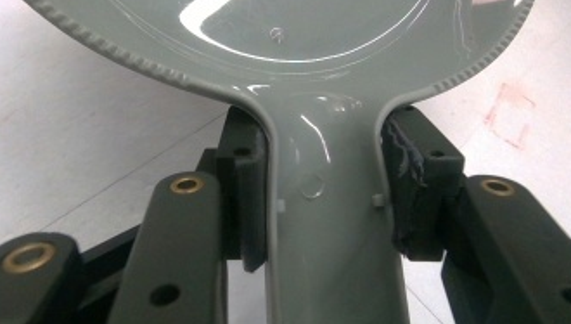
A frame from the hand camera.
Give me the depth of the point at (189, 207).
approximately 2.8 in
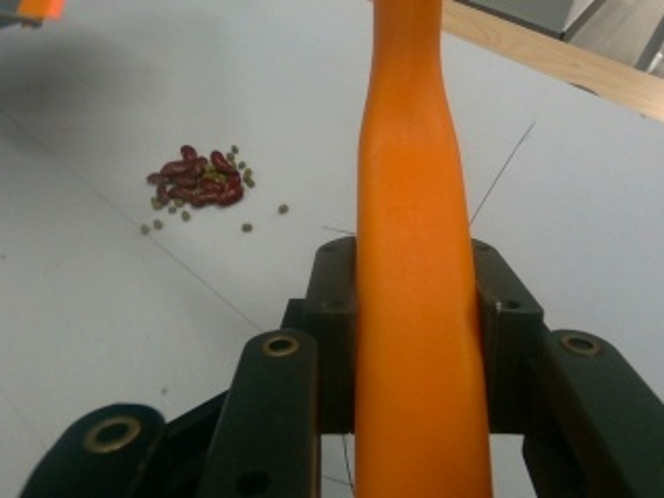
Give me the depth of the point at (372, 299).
approximately 3.3 in
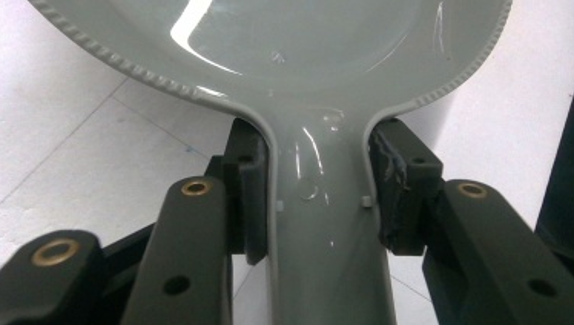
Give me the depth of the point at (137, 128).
approximately 5.7 in
